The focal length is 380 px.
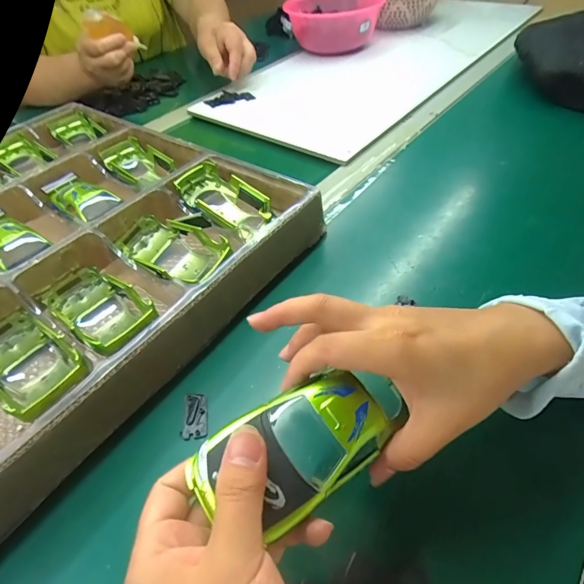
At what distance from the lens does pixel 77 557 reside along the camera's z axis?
0.742 feet

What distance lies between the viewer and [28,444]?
0.219 m

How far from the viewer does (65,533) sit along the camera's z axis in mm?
234

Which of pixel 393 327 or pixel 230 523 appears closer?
pixel 230 523

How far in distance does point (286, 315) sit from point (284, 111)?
2.361 feet

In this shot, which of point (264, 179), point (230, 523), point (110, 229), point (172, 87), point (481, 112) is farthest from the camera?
point (172, 87)

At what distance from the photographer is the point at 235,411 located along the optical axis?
0.277 metres

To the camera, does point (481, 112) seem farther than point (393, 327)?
Yes

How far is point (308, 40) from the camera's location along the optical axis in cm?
72.5

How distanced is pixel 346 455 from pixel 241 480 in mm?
52

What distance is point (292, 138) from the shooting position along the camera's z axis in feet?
2.858

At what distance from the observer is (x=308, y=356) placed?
0.197 metres

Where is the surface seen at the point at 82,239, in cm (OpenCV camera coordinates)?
(-19.8, -4.9, 35.5)

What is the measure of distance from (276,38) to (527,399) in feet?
3.151

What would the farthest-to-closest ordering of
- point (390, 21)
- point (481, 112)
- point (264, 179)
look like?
point (390, 21) → point (481, 112) → point (264, 179)

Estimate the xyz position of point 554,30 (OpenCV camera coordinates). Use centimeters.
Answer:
(38.3, -38.1, 54.8)

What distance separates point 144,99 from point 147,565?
72.4 cm

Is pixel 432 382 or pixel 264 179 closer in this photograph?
pixel 432 382

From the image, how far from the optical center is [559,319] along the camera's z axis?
0.199m

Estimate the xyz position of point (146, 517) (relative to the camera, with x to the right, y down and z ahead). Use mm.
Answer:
(-63, 97, 161)

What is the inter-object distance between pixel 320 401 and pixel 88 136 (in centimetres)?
57.1

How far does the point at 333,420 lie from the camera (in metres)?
0.181

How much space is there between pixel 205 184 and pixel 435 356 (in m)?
0.327
